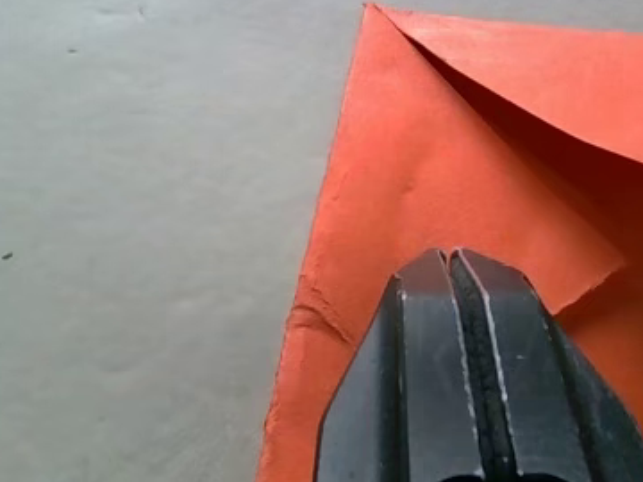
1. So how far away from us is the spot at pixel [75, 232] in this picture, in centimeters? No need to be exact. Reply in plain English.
From the viewpoint of this photo, the spot at pixel [75, 232] is 11 cm away.
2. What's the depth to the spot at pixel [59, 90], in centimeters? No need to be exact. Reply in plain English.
In this image, the depth of the spot at pixel [59, 90] is roughly 12 cm.
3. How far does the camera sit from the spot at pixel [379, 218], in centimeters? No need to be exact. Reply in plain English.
Measured from the camera, the spot at pixel [379, 218] is 11 cm away.
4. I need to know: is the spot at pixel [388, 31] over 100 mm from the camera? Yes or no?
Yes
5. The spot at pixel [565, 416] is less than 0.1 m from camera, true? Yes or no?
Yes
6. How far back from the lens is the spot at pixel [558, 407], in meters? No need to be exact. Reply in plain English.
The range from the camera to the spot at pixel [558, 407] is 0.06 m.
